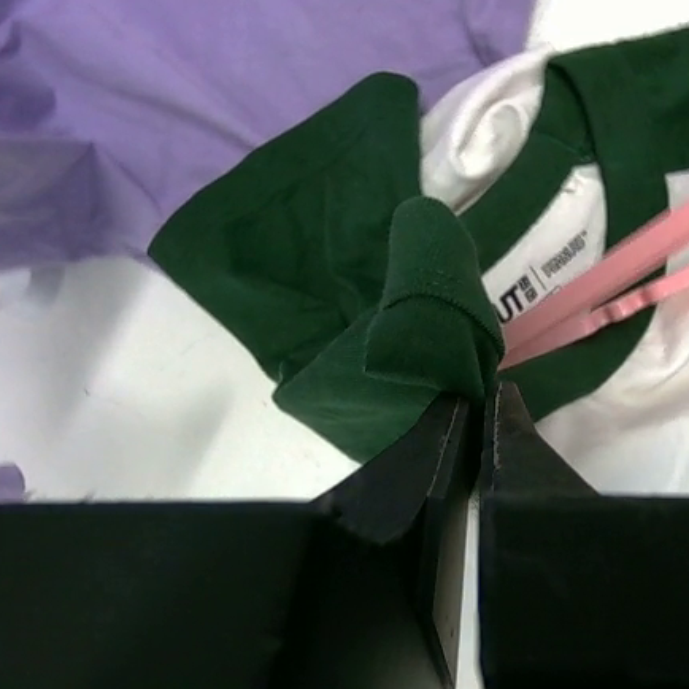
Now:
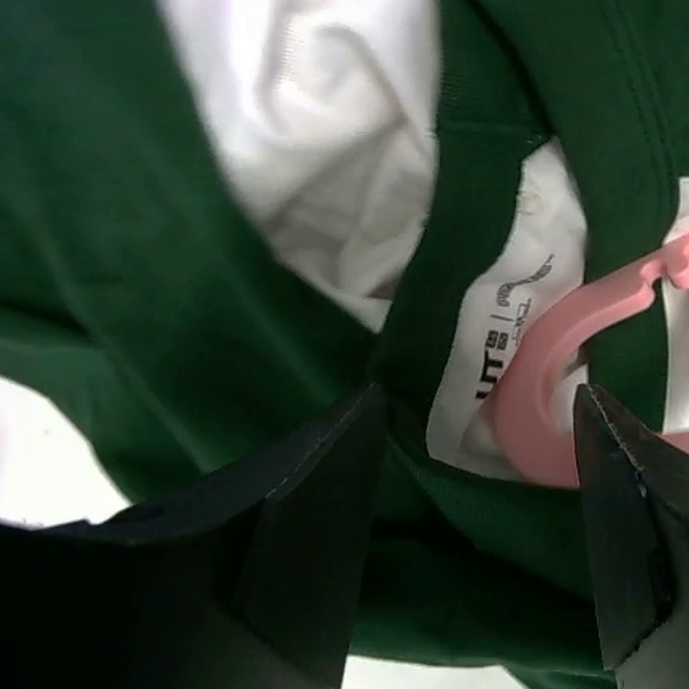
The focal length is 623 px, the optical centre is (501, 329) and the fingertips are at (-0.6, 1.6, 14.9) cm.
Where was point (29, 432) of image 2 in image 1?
[251, 402]
